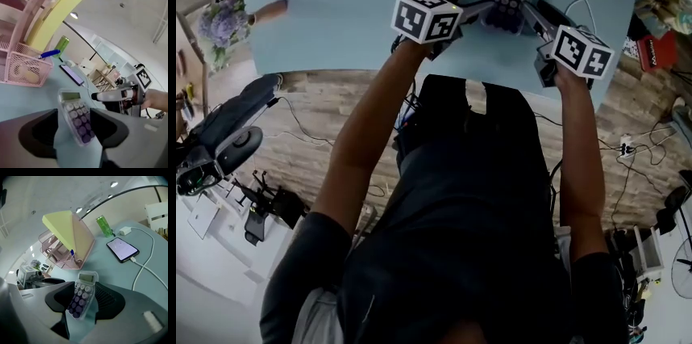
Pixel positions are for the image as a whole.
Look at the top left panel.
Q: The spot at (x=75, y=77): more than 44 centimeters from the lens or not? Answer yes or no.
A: No.
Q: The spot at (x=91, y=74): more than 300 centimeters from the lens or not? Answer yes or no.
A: No.
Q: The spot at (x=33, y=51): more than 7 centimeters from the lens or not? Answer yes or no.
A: Yes.
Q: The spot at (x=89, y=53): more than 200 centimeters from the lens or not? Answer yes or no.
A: No.
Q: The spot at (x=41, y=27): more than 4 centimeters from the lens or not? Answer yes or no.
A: Yes.
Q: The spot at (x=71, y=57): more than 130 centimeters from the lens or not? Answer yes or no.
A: No.
